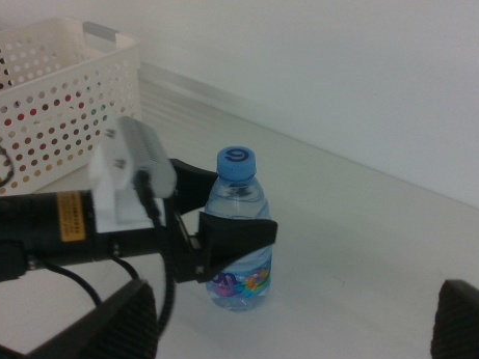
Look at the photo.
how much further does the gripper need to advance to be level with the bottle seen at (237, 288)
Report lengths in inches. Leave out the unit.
10.2
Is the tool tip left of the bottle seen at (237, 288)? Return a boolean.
False
